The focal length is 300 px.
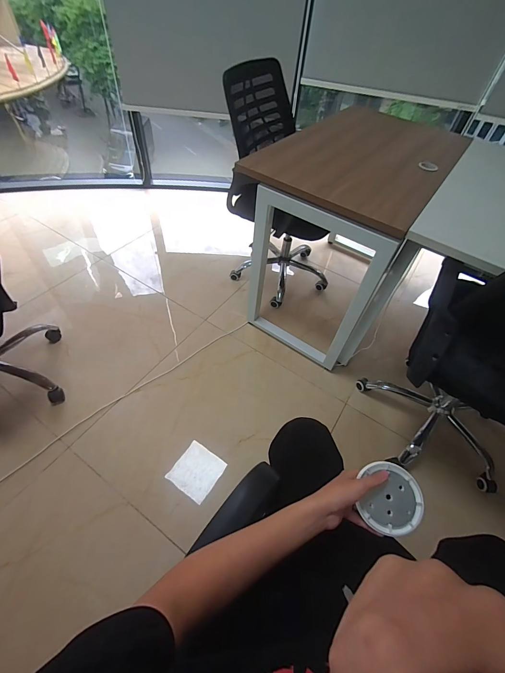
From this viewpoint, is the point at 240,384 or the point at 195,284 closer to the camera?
the point at 240,384

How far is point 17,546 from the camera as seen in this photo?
95.4 cm

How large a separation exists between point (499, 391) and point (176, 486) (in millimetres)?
1081

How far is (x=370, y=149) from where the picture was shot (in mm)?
1184

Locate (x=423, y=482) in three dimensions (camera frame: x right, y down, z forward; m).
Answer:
(0.716, 0.612, 1.244)

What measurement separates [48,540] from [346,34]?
10.097 feet

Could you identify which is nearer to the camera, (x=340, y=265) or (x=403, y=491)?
(x=403, y=491)

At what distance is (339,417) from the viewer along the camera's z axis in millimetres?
1291

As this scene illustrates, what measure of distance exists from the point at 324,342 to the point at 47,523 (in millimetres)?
1379

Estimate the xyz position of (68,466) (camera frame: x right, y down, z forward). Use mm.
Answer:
(-699, 493, 1126)

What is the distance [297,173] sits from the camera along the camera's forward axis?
3.257 feet

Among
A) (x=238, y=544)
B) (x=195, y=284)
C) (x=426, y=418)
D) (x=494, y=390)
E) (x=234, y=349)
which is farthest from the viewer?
(x=195, y=284)

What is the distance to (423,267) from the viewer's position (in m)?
2.030

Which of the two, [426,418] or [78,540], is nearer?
[78,540]

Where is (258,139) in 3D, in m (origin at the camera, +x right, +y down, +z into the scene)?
(0.026, -0.923, 1.388)

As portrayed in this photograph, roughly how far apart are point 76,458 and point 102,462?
0.103 meters

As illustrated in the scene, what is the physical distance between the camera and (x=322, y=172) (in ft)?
3.317

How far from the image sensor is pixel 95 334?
1608mm

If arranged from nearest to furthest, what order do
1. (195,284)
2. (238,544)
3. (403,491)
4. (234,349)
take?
(238,544)
(403,491)
(234,349)
(195,284)

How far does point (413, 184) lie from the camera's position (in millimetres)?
1005

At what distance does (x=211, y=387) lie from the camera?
4.487ft

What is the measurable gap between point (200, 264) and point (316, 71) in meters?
1.613

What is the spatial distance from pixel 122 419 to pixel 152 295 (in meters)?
0.792
